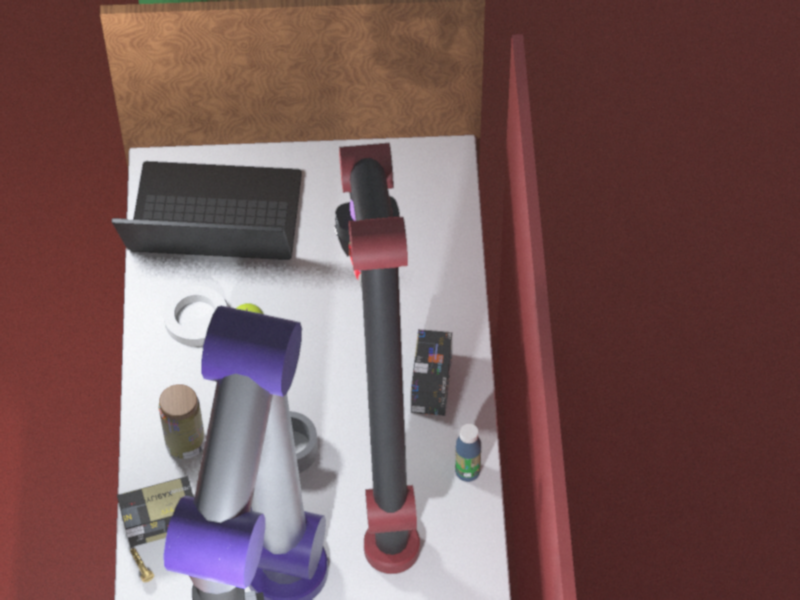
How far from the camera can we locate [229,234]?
3.964 metres

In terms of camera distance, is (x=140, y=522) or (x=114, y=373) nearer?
(x=140, y=522)

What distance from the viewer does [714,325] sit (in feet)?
15.966

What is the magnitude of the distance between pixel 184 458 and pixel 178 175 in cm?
60.9

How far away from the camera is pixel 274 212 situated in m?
4.156

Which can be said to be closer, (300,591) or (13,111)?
(300,591)

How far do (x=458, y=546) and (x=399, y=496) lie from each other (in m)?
0.228

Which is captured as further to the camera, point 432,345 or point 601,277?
point 601,277

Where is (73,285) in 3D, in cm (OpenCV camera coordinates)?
(-71.7, -3.2, 494.0)

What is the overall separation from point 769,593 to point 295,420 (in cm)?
117.9

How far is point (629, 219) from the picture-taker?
502.7cm

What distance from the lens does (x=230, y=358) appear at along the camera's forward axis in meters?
3.073

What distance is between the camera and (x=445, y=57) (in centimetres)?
407.8

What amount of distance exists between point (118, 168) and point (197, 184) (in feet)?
3.166

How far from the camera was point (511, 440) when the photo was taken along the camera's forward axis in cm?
453.2

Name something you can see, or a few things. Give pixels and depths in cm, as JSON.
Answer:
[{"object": "bottle", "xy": [468, 454], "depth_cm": 377.2}, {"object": "jar", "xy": [181, 421], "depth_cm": 377.5}]

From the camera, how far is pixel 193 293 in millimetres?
4043

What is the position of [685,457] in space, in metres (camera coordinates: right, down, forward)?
(0.594, 0.328, 4.683)
